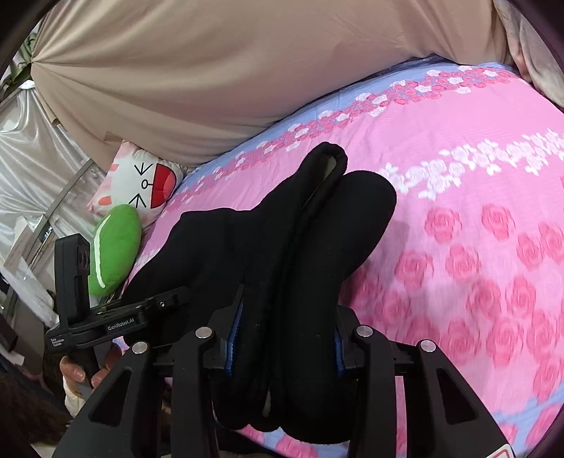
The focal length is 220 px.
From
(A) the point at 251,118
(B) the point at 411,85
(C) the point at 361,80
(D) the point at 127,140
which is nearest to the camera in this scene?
(B) the point at 411,85

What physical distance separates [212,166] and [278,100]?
370 millimetres

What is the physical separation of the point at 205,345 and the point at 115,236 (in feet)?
2.463

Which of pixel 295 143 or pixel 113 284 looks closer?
pixel 295 143

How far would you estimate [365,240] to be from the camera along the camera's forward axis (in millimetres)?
117

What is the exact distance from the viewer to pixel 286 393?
0.234ft

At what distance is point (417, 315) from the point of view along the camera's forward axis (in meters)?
0.126

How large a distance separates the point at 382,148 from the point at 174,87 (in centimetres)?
56.8

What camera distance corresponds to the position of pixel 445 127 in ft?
0.682

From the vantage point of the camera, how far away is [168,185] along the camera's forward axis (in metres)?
0.838

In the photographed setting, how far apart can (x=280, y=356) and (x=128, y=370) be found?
0.063 metres

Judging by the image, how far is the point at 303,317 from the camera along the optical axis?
88 millimetres

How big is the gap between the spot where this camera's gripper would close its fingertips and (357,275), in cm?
7.8

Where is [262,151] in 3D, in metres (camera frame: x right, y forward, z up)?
(-0.054, 0.519, 0.213)

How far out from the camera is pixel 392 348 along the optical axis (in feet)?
0.232

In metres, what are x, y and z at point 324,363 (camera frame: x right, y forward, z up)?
(0.016, 0.072, -0.048)

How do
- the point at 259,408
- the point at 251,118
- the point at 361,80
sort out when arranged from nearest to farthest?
the point at 259,408 < the point at 361,80 < the point at 251,118

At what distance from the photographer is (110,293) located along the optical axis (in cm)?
60.8

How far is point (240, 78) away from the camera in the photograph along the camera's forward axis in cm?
42.7

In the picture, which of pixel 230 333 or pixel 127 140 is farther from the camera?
pixel 127 140

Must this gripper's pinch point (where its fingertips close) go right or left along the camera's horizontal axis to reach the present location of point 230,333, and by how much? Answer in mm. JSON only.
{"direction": "left", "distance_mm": 23}

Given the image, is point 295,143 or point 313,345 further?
point 295,143

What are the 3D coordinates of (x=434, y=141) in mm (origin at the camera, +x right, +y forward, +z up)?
(193, 210, 122)

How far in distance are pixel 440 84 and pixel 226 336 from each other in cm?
50.4

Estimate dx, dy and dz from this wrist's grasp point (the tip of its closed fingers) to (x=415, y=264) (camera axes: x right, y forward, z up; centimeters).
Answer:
(10.5, 2.2, 1.4)

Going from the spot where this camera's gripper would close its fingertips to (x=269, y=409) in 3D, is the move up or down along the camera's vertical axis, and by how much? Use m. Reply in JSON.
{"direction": "down", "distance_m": 0.038}

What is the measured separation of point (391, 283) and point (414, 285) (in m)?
0.019
